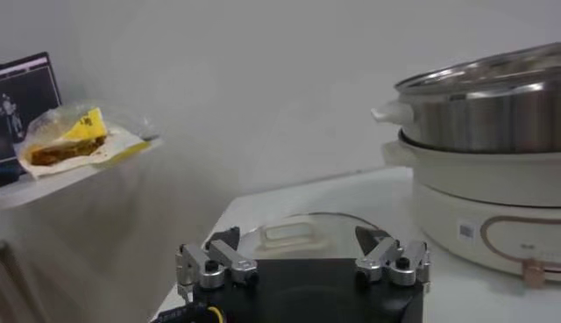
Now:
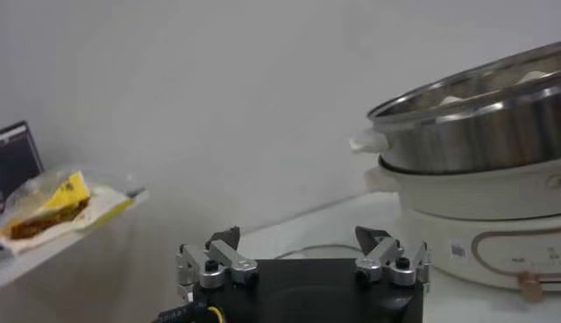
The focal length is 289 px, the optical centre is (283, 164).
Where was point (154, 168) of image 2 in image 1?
[170, 117]
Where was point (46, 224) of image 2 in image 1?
[65, 154]
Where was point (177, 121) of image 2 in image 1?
[197, 72]
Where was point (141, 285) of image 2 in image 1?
[146, 229]
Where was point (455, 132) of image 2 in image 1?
[486, 109]
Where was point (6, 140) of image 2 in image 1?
[27, 69]
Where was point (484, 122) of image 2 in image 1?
[518, 102]
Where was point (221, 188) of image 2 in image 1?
[233, 145]
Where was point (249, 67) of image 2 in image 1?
[277, 24]
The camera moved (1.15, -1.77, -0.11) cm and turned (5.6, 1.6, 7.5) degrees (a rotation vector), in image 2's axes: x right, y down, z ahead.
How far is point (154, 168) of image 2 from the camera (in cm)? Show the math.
Same point in image 1: (170, 117)
Lens distortion: small
With the camera's turn undone = (170, 117) rotated by (-5.6, -1.6, -7.5) degrees = (158, 161)
Parallax in y = 161 − 168 = -7 px, too small to triangulate
Estimated depth ≈ 73.8 cm
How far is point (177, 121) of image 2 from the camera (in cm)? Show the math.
Same point in image 1: (197, 72)
Lens distortion: small
With the camera's turn undone = (197, 72) rotated by (-5.6, -1.6, -7.5) degrees = (181, 114)
Parallax in y = 114 − 121 = -7 px, too small to triangulate
Estimated depth ≈ 70.8 cm
